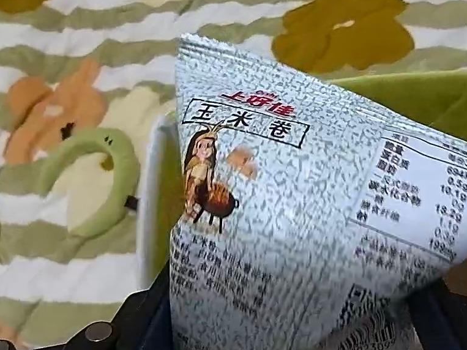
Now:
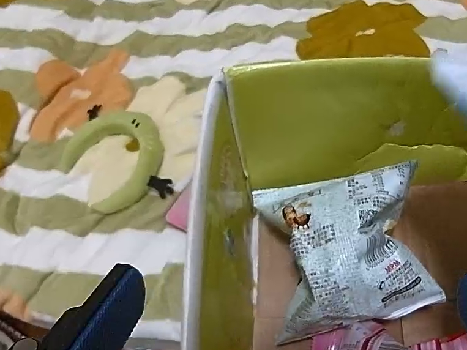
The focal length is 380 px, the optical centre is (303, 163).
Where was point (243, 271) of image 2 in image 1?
hidden
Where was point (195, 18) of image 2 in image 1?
[166, 20]
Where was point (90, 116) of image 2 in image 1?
[63, 135]
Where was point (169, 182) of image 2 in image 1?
hidden
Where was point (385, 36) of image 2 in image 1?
[365, 28]
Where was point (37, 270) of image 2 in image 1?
[24, 301]
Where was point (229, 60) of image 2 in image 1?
hidden
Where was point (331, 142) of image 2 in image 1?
hidden
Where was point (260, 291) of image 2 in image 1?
hidden
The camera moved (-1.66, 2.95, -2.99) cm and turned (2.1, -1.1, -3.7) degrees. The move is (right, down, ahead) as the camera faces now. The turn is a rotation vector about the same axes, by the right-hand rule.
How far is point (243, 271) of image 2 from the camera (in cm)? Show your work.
Match in image 1: hidden, so can't triangulate
Depth by eye ≈ 24.5 cm
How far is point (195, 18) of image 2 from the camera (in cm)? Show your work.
Match in image 1: (166, 20)
Lens distortion: too large to triangulate
Depth by eye ≈ 73.9 cm
